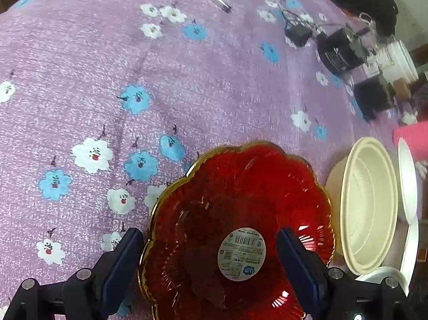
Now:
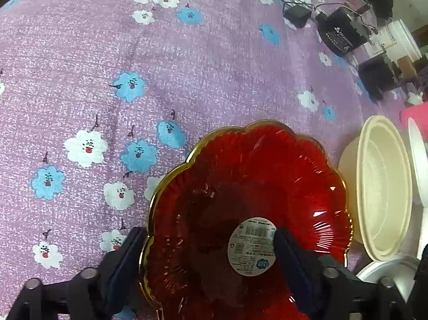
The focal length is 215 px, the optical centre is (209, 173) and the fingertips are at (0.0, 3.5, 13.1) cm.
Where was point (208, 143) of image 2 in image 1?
[207, 160]
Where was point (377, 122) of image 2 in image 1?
[367, 144]
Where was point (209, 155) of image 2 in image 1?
[207, 171]
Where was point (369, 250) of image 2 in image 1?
[350, 263]
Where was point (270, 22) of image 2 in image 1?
[271, 40]
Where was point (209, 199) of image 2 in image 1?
[204, 210]
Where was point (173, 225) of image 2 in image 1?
[171, 232]
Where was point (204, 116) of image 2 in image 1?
[203, 132]
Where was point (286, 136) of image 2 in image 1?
[277, 156]
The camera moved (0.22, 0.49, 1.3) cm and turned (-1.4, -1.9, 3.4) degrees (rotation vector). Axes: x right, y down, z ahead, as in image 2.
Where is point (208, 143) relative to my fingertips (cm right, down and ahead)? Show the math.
Match in image 1: (207, 160)
Lens distortion: small
With the camera's turn undone = (207, 160) rotated by (1.4, 1.9, -3.4) degrees = (213, 155)
Disparity in y = 155 - 143 = 12 px
Pixels from centre = 155 - 173 = -18 px
Depth = (focal length * move down - pixels from centre * move ahead) / disparity = (215 * 0.49 - (-18) * 1.3) / 12 = (105.35 - (-23.4)) / 12 = 128.75 / 12 = 10.7 cm
Right of the camera = (x - centre x) * depth / focal length = (208 - 209) * 10.7 / 215 = 0.0 cm
Down from the camera = (y - centre y) * depth / focal length = (143 - 173) * 10.7 / 215 = -1.5 cm
Offset = (right, down, depth) - fingertips = (0.0, -1.5, 10.7) - (0.0, 3.5, 13.1) = (0.0, -5.0, -2.4) cm
Between the fingers? no
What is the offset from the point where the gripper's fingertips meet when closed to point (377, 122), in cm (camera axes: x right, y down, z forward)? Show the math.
Match in image 1: (367, 144)
Lens distortion: too large to triangulate
Estimated depth ~ 15.7 cm
Right of the camera ~ 16.4 cm
Down from the camera ~ -4.9 cm
Offset = (right, down, depth) - fingertips = (16.4, -4.9, 15.7) - (0.0, 3.5, 13.1) = (16.4, -8.4, 2.6) cm
Between the fingers? no
